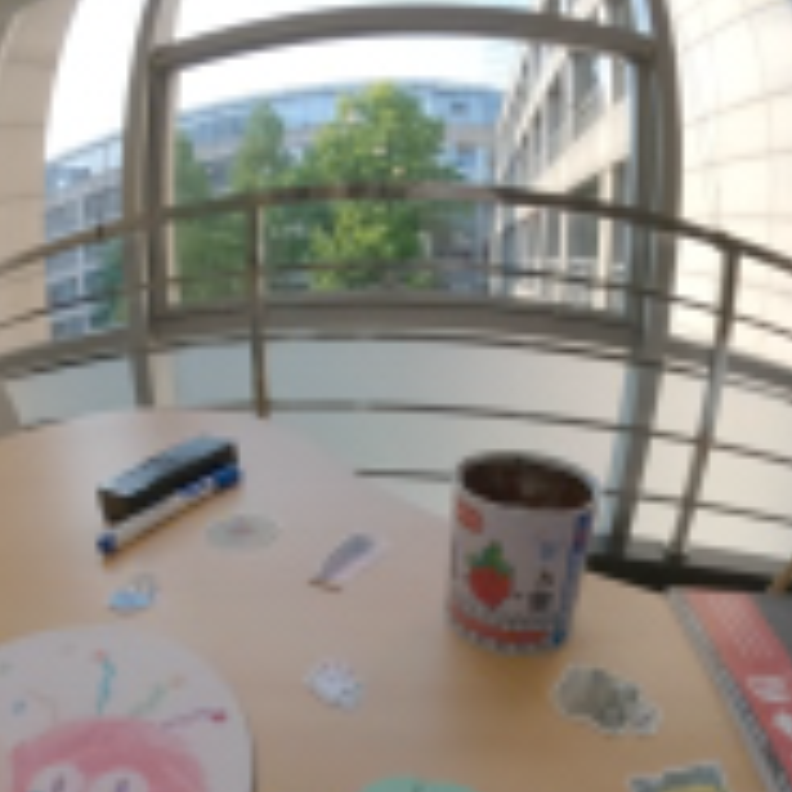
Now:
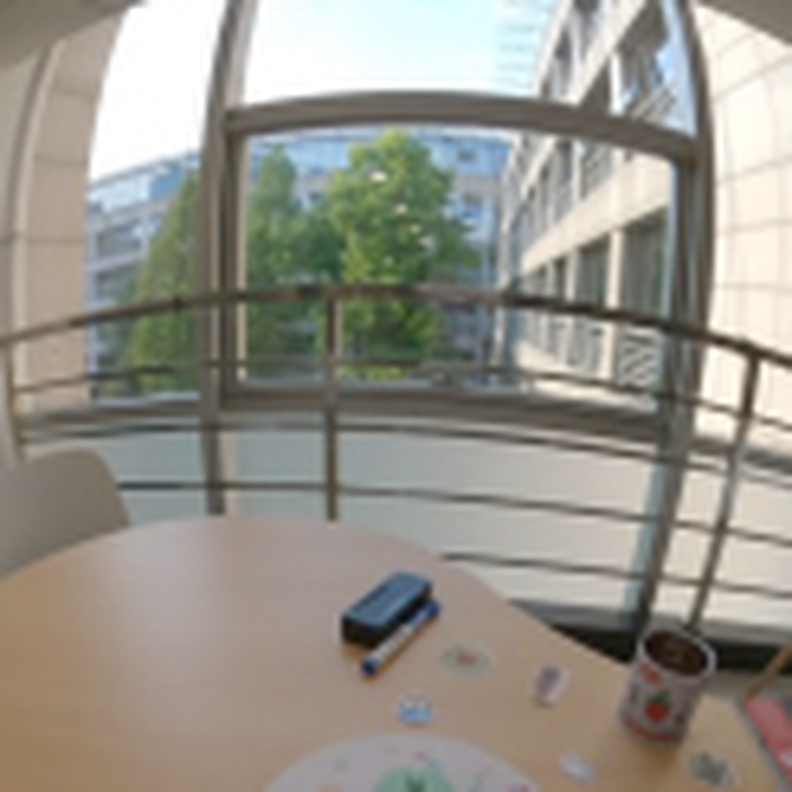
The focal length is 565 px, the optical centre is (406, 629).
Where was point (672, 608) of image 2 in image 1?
[652, 530]
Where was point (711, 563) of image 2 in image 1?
[694, 479]
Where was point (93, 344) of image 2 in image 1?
[23, 286]
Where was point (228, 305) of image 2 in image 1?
[157, 229]
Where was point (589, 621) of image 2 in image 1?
hidden
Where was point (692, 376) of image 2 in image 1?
[663, 271]
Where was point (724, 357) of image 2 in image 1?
[698, 249]
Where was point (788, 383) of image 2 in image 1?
[773, 282]
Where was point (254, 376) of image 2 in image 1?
[185, 299]
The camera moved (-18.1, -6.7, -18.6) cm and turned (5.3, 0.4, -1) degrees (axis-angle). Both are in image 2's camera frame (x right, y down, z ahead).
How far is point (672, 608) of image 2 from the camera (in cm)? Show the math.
In image 1: (652, 530)
Lens distortion: too large to triangulate
Estimated depth ≈ 188.8 cm
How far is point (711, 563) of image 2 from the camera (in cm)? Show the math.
In image 1: (694, 479)
Lens distortion: too large to triangulate
Estimated depth ≈ 172.4 cm
